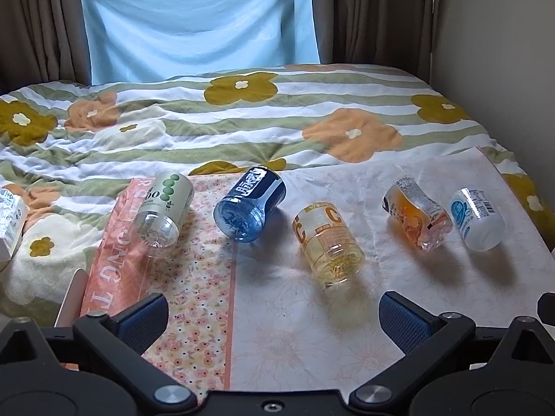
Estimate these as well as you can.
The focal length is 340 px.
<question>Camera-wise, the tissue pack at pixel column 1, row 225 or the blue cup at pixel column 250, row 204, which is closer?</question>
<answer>The blue cup.</answer>
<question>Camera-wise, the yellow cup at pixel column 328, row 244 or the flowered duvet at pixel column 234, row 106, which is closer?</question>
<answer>The yellow cup.</answer>
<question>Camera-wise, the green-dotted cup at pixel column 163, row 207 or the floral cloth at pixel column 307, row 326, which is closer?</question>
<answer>The floral cloth.</answer>
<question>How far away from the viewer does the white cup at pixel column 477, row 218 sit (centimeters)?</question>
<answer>36.8 centimeters.</answer>
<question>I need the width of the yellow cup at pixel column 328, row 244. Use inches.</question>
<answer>2.2 inches.</answer>
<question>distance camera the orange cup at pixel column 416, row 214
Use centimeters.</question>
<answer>38.3 centimeters.</answer>
